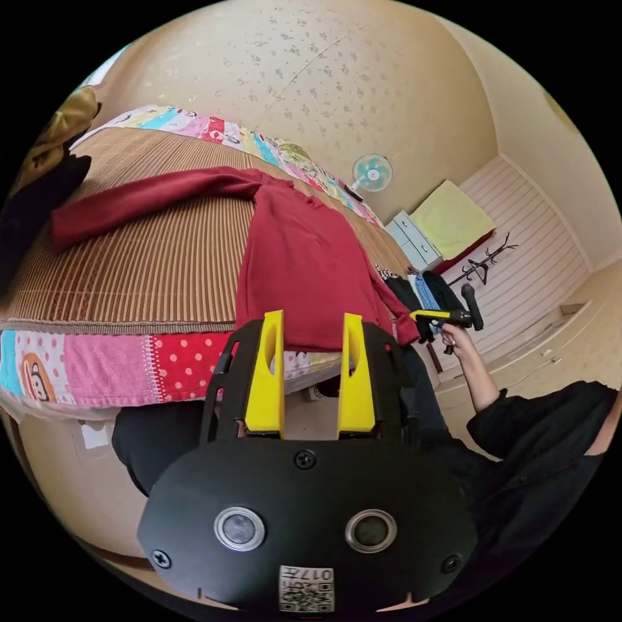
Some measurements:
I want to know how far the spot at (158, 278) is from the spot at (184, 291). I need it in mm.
Approx. 47mm.
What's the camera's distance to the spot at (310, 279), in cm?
Approx. 40.4cm.
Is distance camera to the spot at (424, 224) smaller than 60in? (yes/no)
No.
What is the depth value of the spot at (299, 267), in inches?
Approx. 15.8in.
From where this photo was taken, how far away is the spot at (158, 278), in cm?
Approx. 20.8cm.
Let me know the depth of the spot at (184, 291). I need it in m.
Approx. 0.227m.
